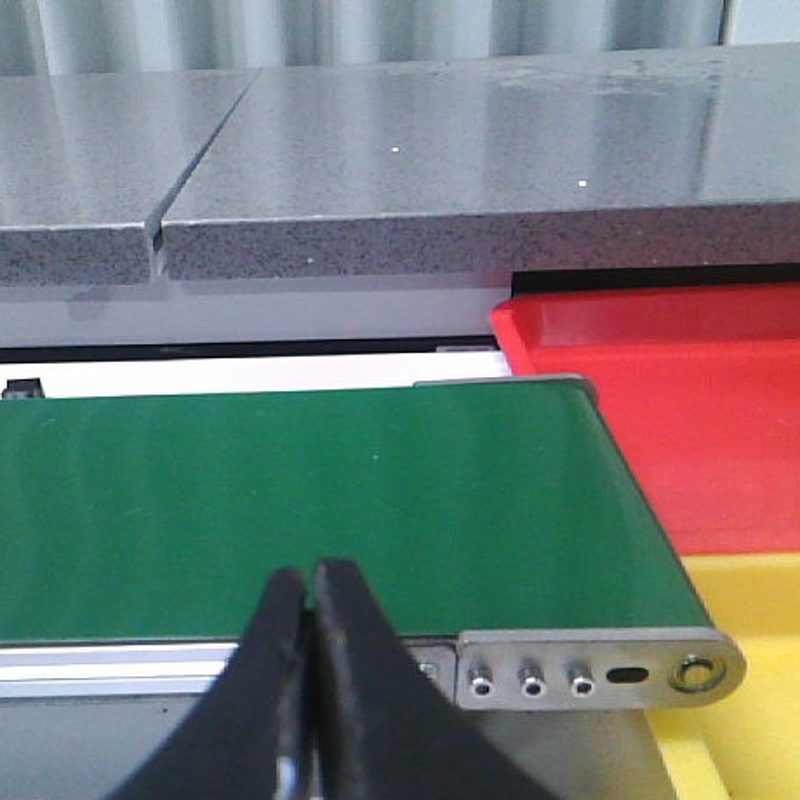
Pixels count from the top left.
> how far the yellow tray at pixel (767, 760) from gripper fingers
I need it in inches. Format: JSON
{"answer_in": 9.6}
